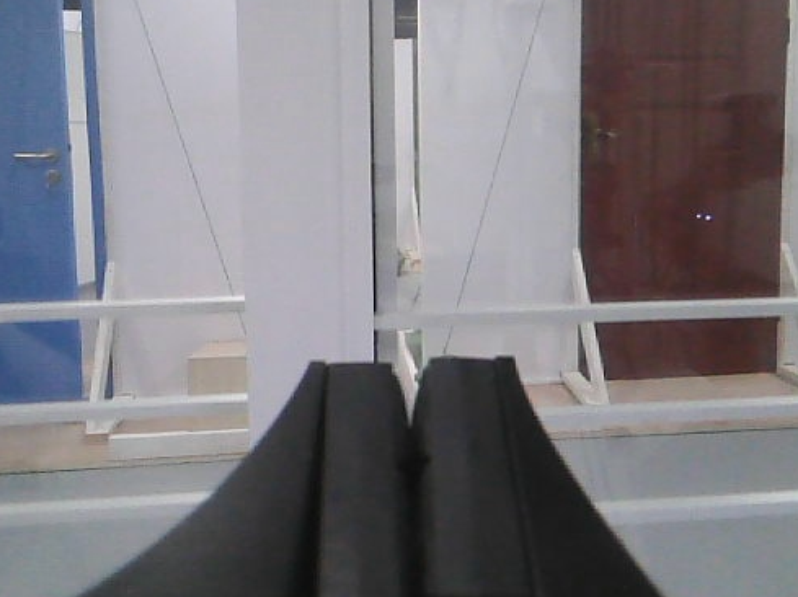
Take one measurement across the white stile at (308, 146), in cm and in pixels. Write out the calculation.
Real size ≈ 7.8 cm
Opposite edges: (242, 148), (371, 145)
Size in pixels = sqrt((371 - 242)^2 + (148 - 145)^2) = 129 px
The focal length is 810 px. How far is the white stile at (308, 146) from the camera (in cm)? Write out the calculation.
Depth = focal length * real size / size in pixels = 810 * 7.8 / 129 = 49.0 cm
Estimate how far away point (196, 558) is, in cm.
7.5
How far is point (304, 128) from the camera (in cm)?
47.5
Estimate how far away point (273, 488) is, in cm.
8.7
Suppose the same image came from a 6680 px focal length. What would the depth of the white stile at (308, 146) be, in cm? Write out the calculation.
Depth = focal length * real size / size in pixels = 6680 * 7.8 / 129 = 403.9 cm
